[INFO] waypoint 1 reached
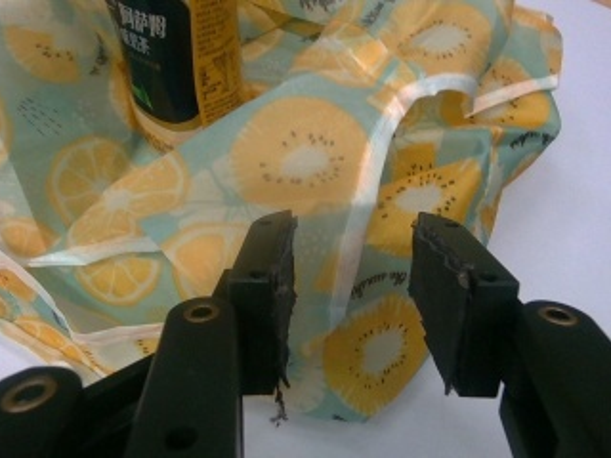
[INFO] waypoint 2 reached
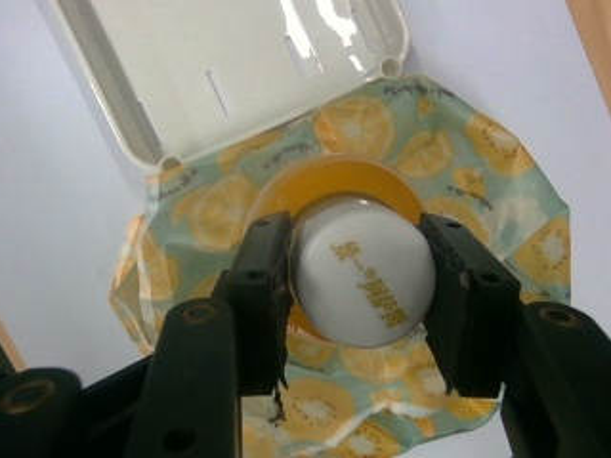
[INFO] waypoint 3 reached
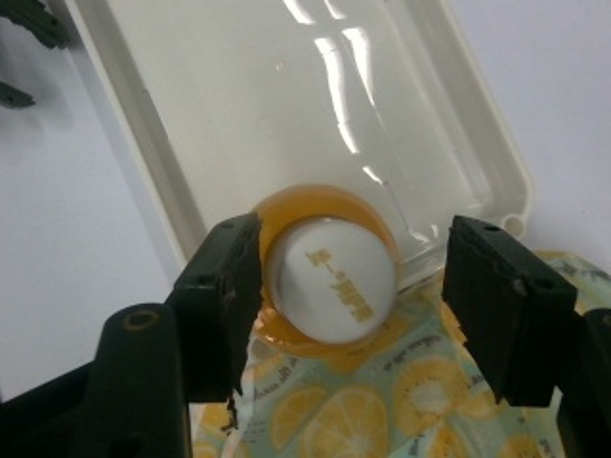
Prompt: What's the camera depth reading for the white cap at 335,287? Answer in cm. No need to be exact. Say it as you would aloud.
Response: Thirteen centimetres.

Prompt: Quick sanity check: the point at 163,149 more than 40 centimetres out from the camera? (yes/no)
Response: No.

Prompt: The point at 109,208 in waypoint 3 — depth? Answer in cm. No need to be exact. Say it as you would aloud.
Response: Twenty-six centimetres.

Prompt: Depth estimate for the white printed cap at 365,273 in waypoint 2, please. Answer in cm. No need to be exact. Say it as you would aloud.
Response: Nine centimetres.

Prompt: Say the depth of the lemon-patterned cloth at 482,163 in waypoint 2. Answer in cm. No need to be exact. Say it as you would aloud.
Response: Twenty-six centimetres.

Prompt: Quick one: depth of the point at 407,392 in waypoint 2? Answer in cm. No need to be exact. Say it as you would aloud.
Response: Twenty-five centimetres.

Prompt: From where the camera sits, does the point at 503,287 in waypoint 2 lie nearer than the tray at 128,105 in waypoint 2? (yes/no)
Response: Yes.

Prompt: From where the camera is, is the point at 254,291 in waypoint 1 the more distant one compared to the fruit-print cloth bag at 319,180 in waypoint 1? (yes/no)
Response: No.

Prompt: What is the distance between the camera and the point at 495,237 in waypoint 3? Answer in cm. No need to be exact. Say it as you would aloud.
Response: Nine centimetres.

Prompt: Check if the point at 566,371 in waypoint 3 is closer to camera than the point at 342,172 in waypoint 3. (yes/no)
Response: Yes.

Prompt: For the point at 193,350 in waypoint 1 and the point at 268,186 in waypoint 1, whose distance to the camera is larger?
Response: The point at 268,186 in waypoint 1.

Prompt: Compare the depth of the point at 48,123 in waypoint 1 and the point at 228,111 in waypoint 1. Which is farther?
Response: The point at 228,111 in waypoint 1.

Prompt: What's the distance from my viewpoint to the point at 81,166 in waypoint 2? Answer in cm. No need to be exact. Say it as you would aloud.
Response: Thirty centimetres.

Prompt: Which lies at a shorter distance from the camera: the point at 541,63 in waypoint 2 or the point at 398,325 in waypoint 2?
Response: The point at 398,325 in waypoint 2.

